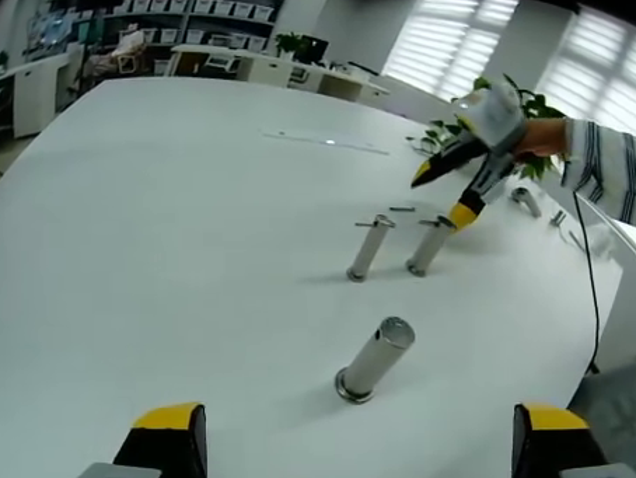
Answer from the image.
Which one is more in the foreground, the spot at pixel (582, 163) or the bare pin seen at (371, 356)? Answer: The bare pin seen at (371, 356)
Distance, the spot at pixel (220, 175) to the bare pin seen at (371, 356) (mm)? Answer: 284 mm
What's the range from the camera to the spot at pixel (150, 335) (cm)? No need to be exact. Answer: 16 cm
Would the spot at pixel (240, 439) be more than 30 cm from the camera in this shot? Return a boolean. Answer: False
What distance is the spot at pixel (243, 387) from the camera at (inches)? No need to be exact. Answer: 6 in
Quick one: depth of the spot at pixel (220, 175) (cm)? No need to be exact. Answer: 34 cm
